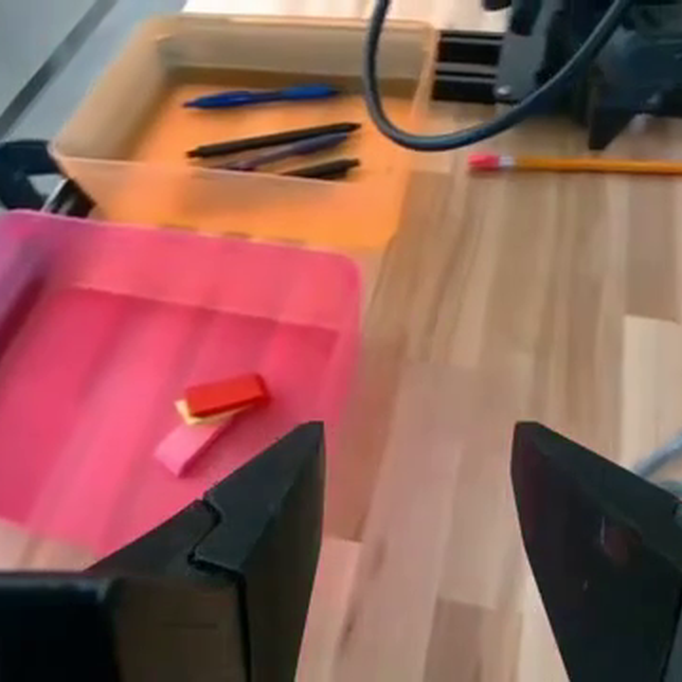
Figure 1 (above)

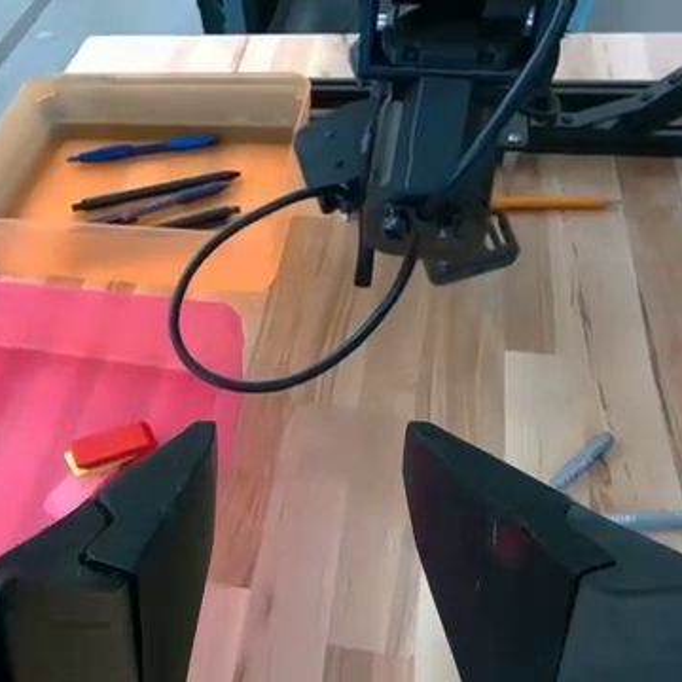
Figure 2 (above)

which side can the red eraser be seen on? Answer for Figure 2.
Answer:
Left
